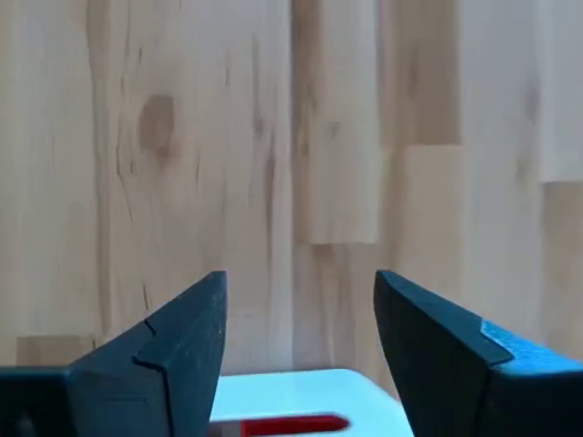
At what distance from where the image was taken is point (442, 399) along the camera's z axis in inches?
2.94

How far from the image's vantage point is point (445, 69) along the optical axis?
0.689ft

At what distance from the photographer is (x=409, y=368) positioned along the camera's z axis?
0.283 feet

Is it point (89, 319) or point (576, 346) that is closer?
point (89, 319)

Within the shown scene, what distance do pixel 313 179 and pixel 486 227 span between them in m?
0.095

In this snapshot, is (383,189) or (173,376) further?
(383,189)

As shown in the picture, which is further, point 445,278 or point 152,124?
point 445,278

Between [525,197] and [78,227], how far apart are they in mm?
229

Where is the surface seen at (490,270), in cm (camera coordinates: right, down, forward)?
(10.3, 2.7, 21.3)

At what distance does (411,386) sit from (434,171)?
0.475ft

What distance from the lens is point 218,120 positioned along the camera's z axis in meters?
0.193

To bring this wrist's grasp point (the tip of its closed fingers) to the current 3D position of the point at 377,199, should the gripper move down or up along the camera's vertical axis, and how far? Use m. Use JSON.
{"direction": "up", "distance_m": 0.029}

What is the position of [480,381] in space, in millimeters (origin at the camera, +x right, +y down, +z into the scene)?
(30, 26, 64)

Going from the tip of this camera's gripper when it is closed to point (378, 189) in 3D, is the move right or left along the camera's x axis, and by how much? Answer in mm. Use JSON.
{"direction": "right", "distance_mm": 40}

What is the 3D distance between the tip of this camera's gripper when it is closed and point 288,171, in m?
0.098

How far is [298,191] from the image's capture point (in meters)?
0.199

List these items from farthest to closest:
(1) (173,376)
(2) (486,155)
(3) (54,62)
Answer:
(2) (486,155)
(3) (54,62)
(1) (173,376)

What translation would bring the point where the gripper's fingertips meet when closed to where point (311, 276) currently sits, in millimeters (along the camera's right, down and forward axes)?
(6, 10, 90)

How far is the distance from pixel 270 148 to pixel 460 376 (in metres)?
0.147

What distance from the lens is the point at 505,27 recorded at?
215mm

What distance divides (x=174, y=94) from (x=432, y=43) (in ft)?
0.444

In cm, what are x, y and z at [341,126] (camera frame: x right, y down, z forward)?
(2.5, -4.6, 20.2)

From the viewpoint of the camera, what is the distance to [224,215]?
0.193 metres

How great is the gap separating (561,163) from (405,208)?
91 millimetres

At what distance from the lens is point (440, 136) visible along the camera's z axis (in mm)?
209

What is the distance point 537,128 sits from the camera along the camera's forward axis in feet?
0.712

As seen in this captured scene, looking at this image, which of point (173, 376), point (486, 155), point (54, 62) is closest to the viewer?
point (173, 376)
